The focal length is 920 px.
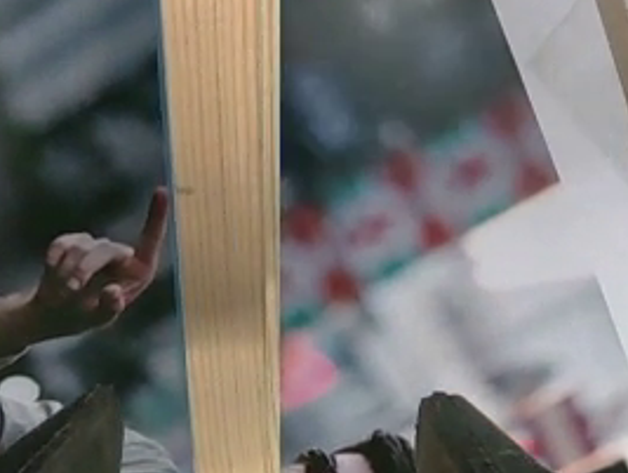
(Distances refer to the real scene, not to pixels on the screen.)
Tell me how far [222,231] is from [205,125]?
0.064 feet

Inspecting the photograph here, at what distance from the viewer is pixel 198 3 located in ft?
0.455

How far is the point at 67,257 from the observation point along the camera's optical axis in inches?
6.74

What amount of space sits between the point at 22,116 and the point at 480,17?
0.080 meters

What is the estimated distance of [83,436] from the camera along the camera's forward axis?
0.123 meters

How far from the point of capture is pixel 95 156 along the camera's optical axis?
16.2cm

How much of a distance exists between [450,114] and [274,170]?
36mm

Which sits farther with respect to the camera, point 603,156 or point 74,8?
point 603,156

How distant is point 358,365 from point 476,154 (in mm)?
53

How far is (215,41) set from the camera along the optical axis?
142 millimetres

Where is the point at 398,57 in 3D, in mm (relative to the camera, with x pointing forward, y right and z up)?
(163, 15, 31)

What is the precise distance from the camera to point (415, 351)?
0.656ft

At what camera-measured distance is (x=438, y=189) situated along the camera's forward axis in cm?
17.9

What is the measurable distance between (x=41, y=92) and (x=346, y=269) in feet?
0.221

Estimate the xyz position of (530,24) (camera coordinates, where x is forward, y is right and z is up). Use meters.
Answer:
(0.165, 0.038, 0.037)

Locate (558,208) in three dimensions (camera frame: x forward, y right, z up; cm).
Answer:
(18.7, 4.9, 0.6)

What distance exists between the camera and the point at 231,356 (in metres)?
0.172

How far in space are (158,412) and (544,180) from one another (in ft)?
0.306

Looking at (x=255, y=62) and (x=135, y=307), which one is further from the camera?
(x=135, y=307)

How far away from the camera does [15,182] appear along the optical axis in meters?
0.161
